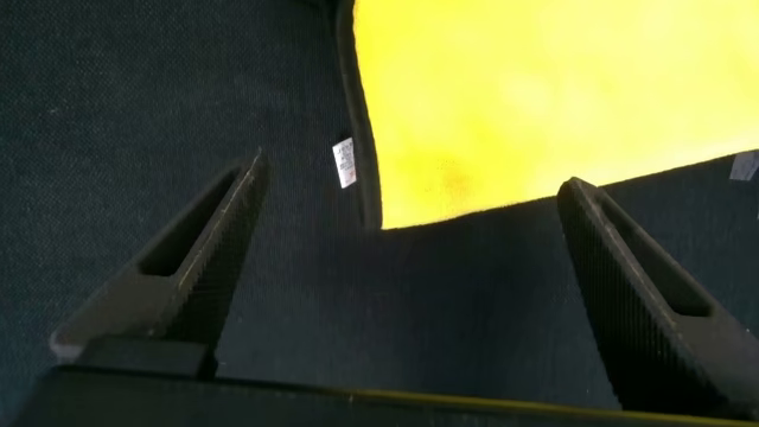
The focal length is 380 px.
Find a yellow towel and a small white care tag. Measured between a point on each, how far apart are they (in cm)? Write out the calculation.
Yellow towel: at (530, 93), depth ~ 20.6 cm
Small white care tag: at (344, 148), depth ~ 20.6 cm
Difference in the image plane ~ 10.5 cm
Depth difference = 20.6 - 20.6 = 0.0 cm
Distance = sqrt(difference in the image plane**2 + depth difference**2) = sqrt(10.5**2 + 0.0**2) = 10.5 cm
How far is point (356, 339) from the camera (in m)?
0.23
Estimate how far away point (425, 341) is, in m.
0.23
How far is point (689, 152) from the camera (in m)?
0.22
